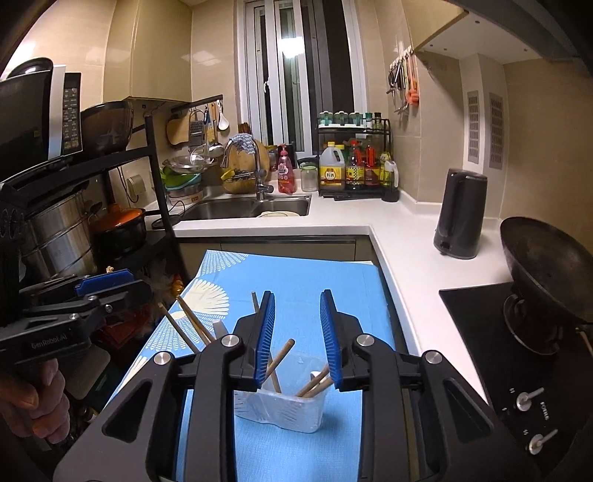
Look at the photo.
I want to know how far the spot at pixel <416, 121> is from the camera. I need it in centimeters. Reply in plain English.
The spot at pixel <416, 121> appears at a camera distance of 72.9 centimeters.

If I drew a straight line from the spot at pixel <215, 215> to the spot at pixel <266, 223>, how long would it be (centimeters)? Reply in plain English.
distance from the spot at pixel <215, 215> to the spot at pixel <266, 223> is roughly 36.1 centimeters

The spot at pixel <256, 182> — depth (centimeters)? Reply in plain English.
Along the camera's viewing axis, the spot at pixel <256, 182> is 120.4 centimeters out.

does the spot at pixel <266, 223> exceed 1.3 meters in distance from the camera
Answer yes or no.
no

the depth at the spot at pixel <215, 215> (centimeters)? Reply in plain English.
Measured from the camera, the spot at pixel <215, 215> is 107.7 centimeters away.

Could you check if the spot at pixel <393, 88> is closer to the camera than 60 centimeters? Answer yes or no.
no

